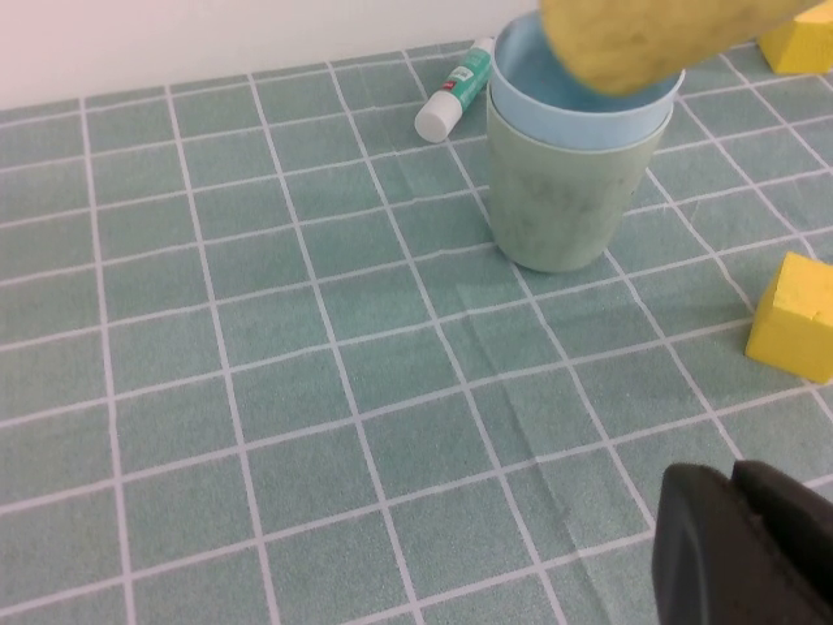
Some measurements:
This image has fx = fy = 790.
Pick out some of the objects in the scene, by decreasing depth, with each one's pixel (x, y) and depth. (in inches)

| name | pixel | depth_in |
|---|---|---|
| yellow object | [802, 44] | 19.1 |
| green glue stick | [441, 112] | 17.5 |
| green cup | [552, 208] | 13.5 |
| blue cup | [532, 91] | 13.5 |
| yellow object | [793, 324] | 13.1 |

